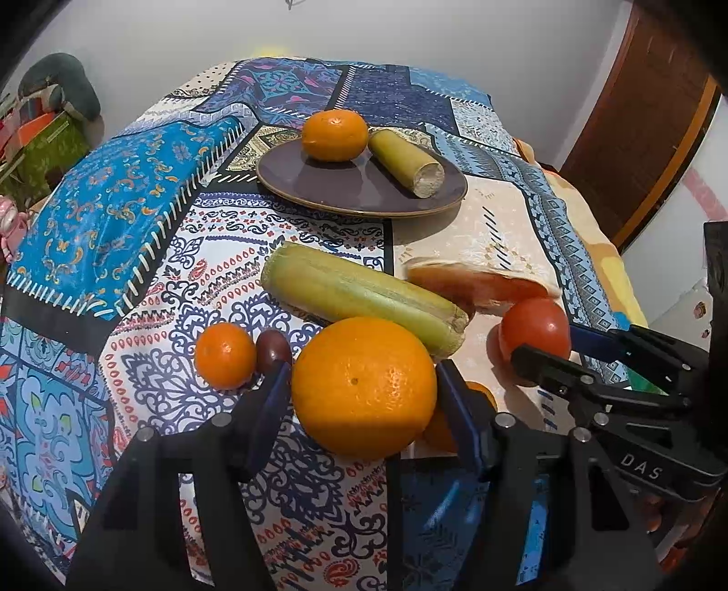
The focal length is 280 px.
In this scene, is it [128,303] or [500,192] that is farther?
[500,192]

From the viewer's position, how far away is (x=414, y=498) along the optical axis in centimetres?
10.5

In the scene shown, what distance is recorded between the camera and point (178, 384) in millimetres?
121

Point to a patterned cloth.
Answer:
[114, 218]

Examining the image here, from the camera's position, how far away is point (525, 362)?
12.8 centimetres

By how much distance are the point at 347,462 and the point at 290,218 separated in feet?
0.558

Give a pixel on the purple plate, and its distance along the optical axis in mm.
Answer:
(314,187), 220 mm

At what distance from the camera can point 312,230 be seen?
0.201 metres

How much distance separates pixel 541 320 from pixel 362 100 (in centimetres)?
44.2

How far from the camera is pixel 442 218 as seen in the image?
8.95 inches

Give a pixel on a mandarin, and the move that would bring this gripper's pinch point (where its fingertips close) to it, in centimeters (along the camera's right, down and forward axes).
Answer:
[335, 137], offset (-2.7, -17.9, 9.9)

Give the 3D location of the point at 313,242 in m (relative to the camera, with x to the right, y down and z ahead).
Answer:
(-0.037, -0.036, 0.195)

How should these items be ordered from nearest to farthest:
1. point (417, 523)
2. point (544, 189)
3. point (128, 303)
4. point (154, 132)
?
point (417, 523) → point (128, 303) → point (154, 132) → point (544, 189)

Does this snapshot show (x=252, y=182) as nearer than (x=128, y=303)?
No

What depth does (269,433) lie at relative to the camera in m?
0.081

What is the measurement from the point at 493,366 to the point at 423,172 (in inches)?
6.27

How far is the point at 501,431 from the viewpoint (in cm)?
6.8

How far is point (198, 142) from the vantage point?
0.769 ft

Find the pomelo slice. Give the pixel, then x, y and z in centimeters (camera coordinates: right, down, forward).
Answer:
[482,284], at (7.0, -0.5, 15.6)

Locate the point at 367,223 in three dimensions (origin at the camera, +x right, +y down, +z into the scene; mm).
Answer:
(2, -53, 212)

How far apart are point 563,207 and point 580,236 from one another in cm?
4.5
